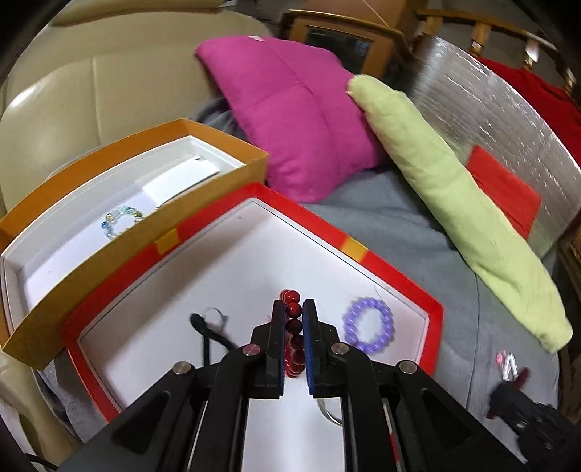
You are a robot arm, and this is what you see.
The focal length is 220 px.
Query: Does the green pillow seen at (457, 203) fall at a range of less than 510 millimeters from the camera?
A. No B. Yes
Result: B
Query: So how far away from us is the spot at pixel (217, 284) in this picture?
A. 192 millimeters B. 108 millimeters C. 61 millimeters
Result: A
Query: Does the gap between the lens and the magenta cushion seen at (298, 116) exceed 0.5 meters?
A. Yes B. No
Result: B
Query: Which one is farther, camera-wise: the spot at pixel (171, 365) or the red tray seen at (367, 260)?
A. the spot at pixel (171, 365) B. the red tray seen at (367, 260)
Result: B
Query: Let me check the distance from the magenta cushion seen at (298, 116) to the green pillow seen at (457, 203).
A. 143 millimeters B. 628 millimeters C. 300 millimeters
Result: C
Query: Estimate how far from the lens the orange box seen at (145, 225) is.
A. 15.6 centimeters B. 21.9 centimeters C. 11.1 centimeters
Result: A
